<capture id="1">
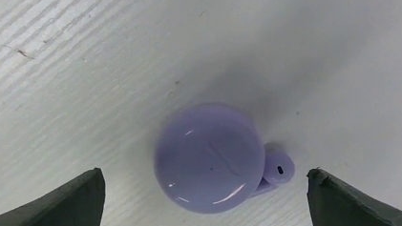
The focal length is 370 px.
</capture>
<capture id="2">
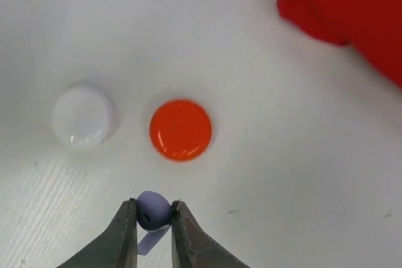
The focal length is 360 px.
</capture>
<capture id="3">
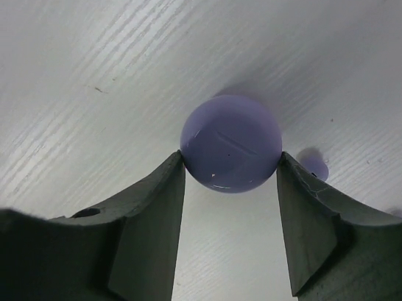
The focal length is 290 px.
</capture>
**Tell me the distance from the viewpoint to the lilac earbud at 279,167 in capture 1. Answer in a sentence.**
From the look of it, the lilac earbud at 279,167 in capture 1 is 17.0 cm from the camera.

